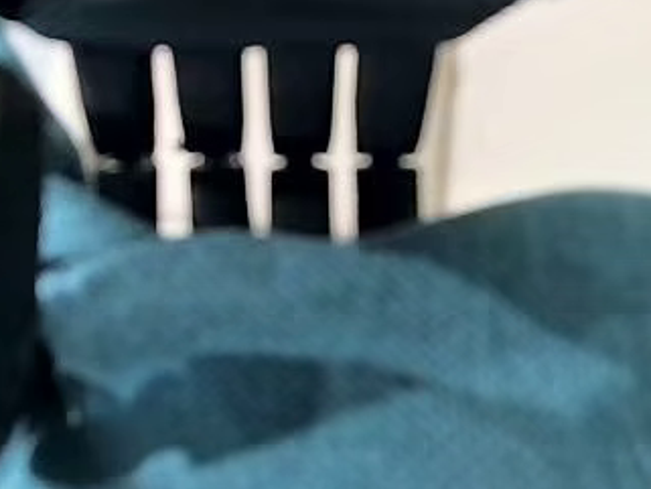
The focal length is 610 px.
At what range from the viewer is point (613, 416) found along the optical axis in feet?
0.260

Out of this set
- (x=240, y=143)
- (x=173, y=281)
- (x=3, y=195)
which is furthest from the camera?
(x=240, y=143)

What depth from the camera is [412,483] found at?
7.7 cm

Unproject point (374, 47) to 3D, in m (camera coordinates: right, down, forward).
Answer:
(0.007, -0.029, 0.089)

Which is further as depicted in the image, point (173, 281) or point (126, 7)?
point (173, 281)

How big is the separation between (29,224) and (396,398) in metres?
0.050

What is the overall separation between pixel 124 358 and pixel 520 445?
0.052m

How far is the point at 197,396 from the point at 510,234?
5.0 centimetres

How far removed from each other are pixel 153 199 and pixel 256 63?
0.036m

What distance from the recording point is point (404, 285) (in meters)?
0.084

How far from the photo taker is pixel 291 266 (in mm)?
85

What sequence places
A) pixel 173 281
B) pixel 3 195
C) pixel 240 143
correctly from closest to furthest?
pixel 3 195 < pixel 173 281 < pixel 240 143

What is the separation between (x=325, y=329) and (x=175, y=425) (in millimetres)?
23

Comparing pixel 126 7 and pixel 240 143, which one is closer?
pixel 126 7

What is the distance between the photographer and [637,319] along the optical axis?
0.276ft

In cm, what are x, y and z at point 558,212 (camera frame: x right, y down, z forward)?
(3.4, -0.5, 9.3)

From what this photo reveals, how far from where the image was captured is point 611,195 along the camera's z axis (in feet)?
0.312

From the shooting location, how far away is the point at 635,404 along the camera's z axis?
0.080 metres

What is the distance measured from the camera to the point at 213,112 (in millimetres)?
107

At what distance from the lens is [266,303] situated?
0.277 ft

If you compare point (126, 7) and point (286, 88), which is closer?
point (126, 7)

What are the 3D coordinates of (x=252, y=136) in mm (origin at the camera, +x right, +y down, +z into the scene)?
(-14, -21, 114)
